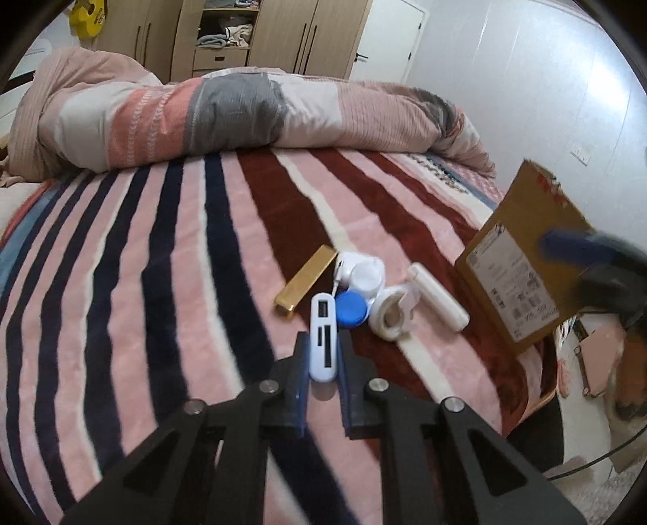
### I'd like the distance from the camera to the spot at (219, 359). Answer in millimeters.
~166 millimeters.

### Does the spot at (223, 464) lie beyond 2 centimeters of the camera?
Yes.

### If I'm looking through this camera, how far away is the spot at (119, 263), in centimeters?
~19.5 centimeters.

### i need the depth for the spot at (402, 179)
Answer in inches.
~18.7 inches.

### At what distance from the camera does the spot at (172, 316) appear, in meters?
~0.178 meters.

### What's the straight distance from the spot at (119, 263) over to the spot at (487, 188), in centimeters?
~95.2 centimeters.

